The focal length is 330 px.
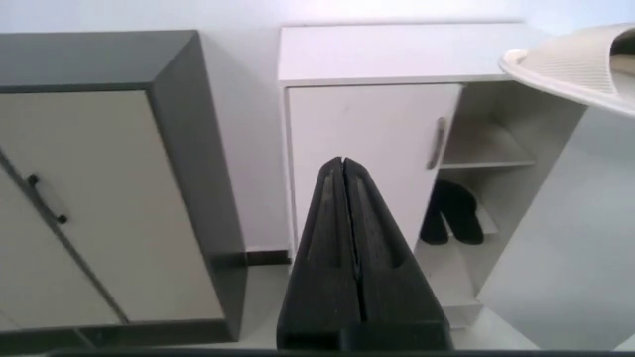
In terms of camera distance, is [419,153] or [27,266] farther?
[27,266]

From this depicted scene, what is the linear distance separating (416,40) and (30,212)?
69.1 cm

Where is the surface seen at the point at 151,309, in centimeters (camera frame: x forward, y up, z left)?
(72.4, -28.5, 37.2)

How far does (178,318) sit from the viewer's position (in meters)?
0.752

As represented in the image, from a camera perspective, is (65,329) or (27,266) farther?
(65,329)

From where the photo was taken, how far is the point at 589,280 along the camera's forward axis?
56.3 centimetres

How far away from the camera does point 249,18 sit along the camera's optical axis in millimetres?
602

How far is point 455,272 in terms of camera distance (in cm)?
86.1

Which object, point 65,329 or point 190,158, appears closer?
point 190,158

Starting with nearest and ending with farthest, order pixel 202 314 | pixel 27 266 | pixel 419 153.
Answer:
pixel 419 153, pixel 27 266, pixel 202 314

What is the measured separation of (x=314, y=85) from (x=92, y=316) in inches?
28.56

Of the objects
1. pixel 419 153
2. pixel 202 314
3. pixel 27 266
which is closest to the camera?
pixel 419 153

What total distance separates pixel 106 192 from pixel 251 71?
0.349 meters

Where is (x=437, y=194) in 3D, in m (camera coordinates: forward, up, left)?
(0.772, -0.028, -0.284)

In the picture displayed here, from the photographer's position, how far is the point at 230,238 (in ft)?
2.672

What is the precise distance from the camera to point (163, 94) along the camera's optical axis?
44.6 cm

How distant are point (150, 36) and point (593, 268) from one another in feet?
2.846

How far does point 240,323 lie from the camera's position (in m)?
0.887

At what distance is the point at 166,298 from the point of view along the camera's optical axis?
70.0cm

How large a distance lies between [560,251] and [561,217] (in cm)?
7.0

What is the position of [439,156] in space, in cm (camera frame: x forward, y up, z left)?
(48.9, 4.0, -18.3)

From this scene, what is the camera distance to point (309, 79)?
41.3 cm

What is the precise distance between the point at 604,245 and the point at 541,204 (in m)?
0.106
